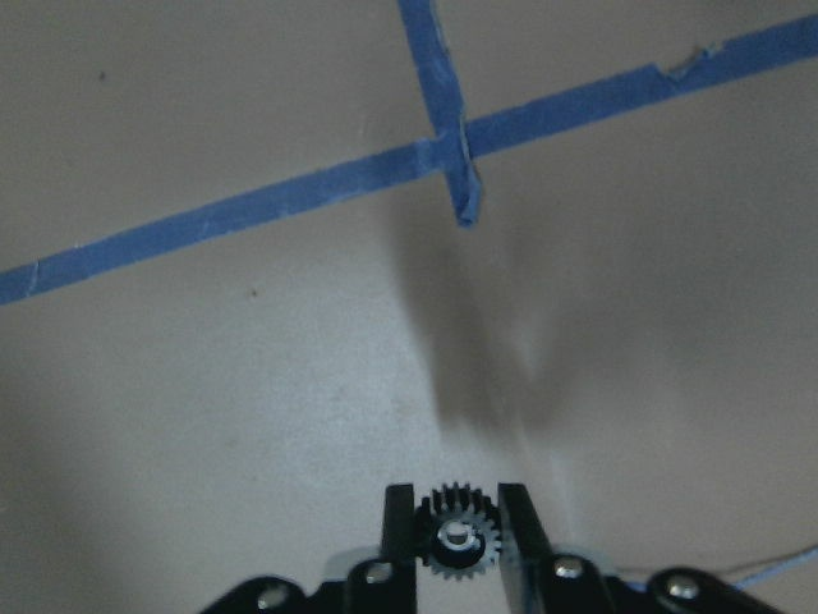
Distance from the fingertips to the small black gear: 0.3 in.
